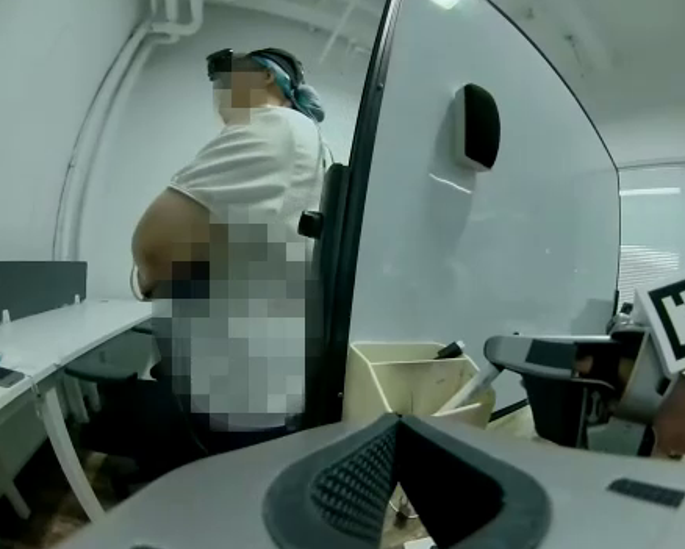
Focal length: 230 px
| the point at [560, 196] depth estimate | 0.361 metres |
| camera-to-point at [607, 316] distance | 0.543 metres |
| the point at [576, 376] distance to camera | 0.106 metres |
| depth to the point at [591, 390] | 0.108 metres |
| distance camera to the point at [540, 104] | 0.336 metres |
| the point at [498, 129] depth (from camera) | 0.240 metres |
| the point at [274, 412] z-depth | 0.221 metres |
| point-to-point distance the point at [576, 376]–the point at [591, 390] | 0.038 metres |
